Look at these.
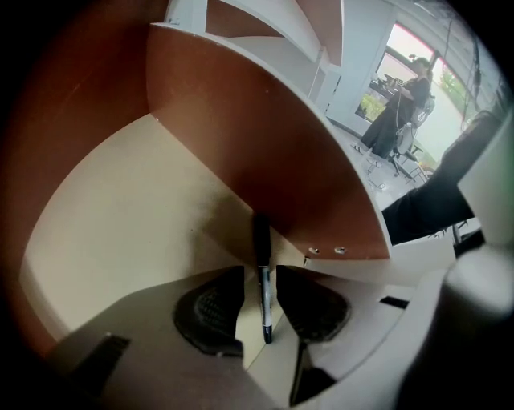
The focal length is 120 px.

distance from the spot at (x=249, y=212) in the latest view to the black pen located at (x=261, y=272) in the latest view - 64 mm
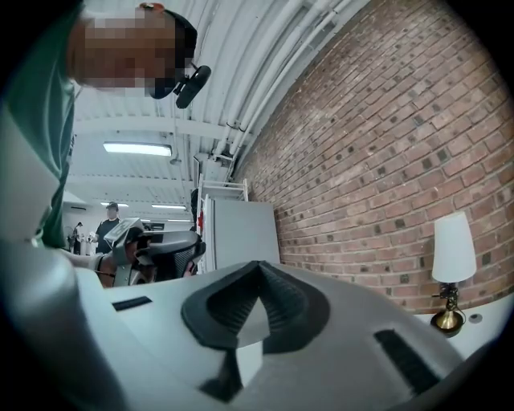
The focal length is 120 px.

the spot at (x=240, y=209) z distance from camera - 904 mm
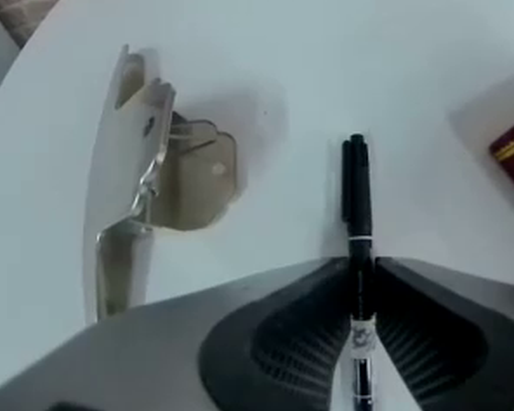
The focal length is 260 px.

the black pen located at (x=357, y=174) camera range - 120 mm
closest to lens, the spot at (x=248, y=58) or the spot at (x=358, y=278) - the spot at (x=358, y=278)
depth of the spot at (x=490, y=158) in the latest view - 109 mm
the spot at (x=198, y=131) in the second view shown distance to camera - 1600 mm
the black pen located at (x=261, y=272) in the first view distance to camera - 116 mm
